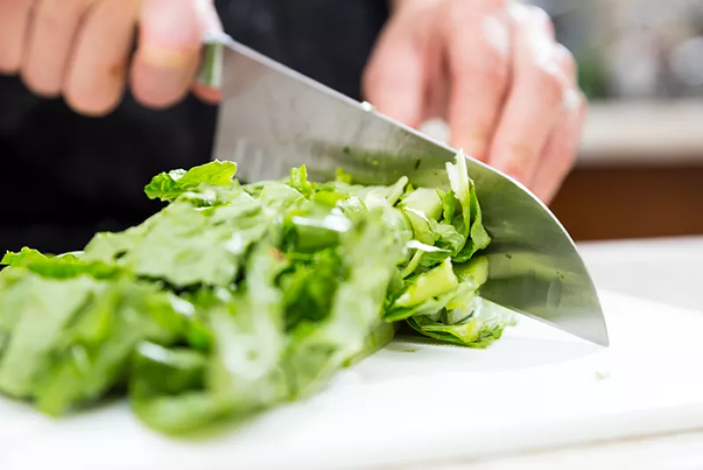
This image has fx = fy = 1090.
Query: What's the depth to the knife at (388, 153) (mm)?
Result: about 420 millimetres
